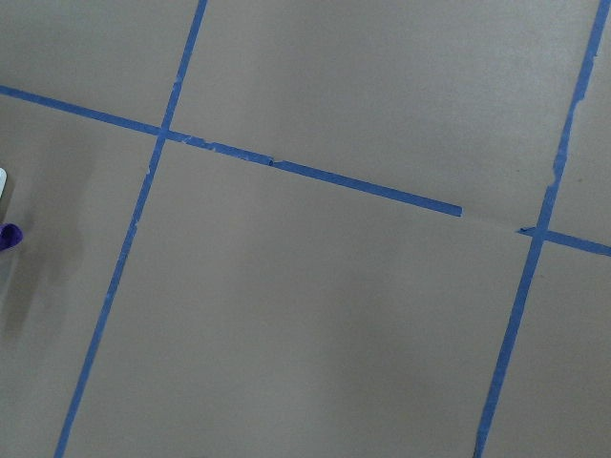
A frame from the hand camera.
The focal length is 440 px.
depth of the point at <578, 115>

I'd estimate 0.414 metres.

distance camera the point at <434, 423>

Close to 0.408 metres.

So how far away from us is the point at <362, 35> in this picture?

It's 0.456 metres away.

The point at <31, 391> or the point at <583, 281>, farther from camera?

Probably the point at <31, 391>.

Please report the distance between the lens and the point at <35, 270>.

Estimated at 0.493 metres.

Is the separation between the point at <342, 114> and the camera under 0.19 metres? Return a boolean.

False

